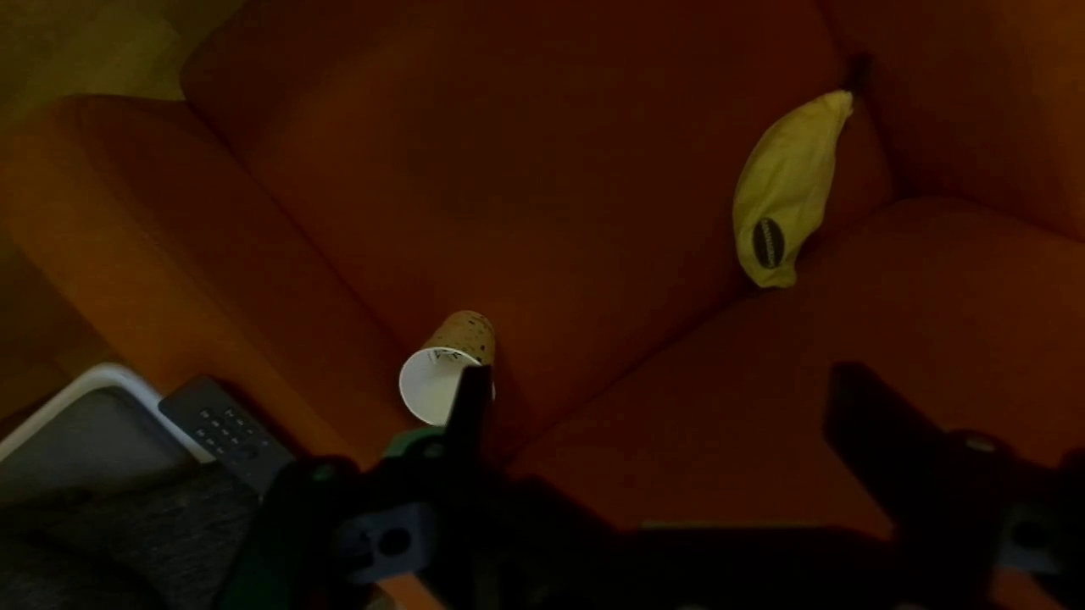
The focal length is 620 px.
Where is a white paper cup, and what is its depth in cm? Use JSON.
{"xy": [458, 348], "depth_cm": 55.0}
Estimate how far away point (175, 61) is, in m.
1.062
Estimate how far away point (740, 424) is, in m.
0.555
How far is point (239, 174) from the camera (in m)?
0.595
